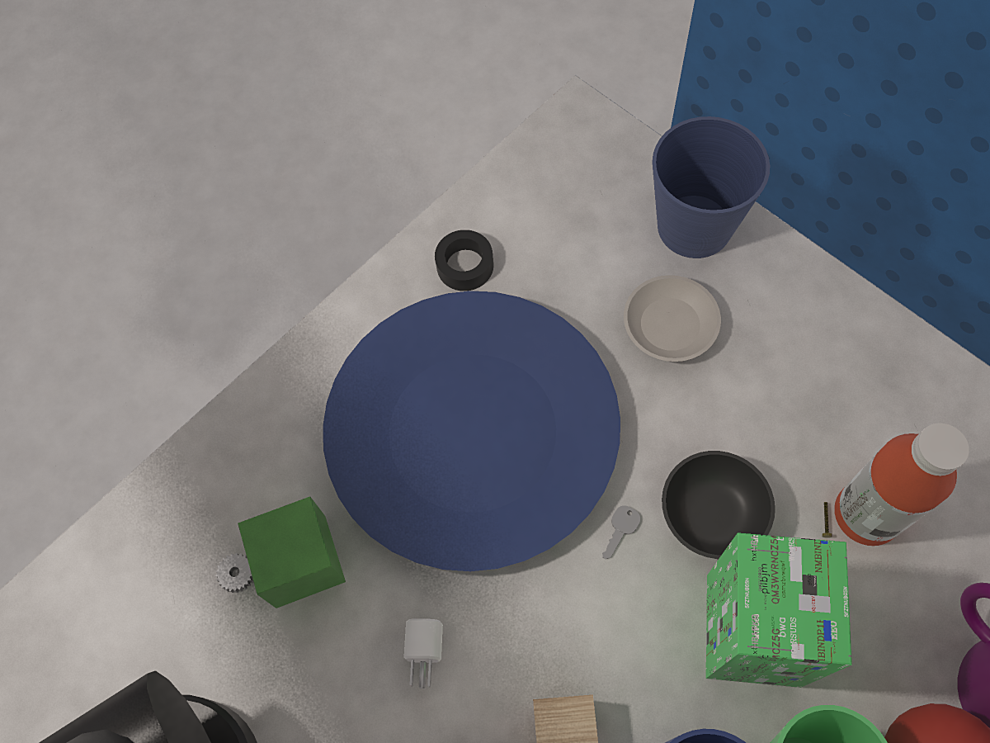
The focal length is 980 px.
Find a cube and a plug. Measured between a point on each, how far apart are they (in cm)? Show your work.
Cube: pixel (290, 552), depth: about 69.5 cm
Plug: pixel (422, 646), depth: about 69.2 cm
Difference in the image plane: about 11.5 cm
Depth difference = 69.5 - 69.2 = 0.3 cm
Straight-line distance = sqrt(difference in the image plane^2 + depth difference^2) = sqrt(11.5^2 + 0.3^2) = 11.5 cm
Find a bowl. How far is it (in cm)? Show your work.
Pixel: (671, 318)
Opposite edges: (624, 318), (720, 318)
Apparent size = 720 - 624 = 96 px
Real size: about 7.8 cm
Distance = focal length * real size / apparent size = 980 * 7.8 / 96 = 79.6 cm
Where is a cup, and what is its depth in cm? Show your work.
Pixel: (706, 181)
Opposite edges: (661, 239), (738, 124)
Apparent size = sqrt((738 - 661)^2 + (239 - 124)^2) = 138 px
Real size: about 11.1 cm
Distance = focal length * real size / apparent size = 980 * 11.1 / 138 = 78.8 cm
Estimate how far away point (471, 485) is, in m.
0.761
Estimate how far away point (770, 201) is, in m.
1.204
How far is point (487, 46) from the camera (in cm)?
204.4
